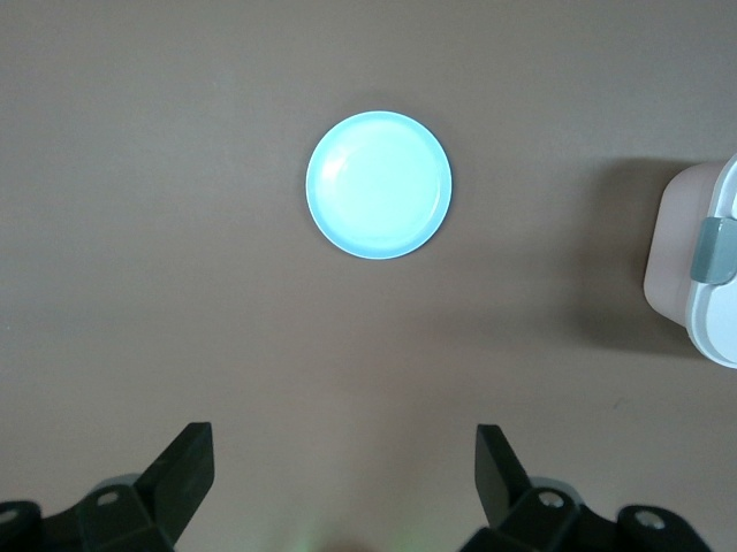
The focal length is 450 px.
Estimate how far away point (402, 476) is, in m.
0.659
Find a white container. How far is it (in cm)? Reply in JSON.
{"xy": [696, 276], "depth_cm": 44.4}
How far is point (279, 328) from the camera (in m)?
0.625
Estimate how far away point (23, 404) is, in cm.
66.0
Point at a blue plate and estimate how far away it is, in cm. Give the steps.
Location: (378, 185)
Endpoints: (378, 112), (378, 259)
Size in the image = 259 − 112 = 147 px
Real size ≈ 18.5 cm
Depth = focal length × real size / size in the image = 450 × 18.5 / 147 = 56.6 cm
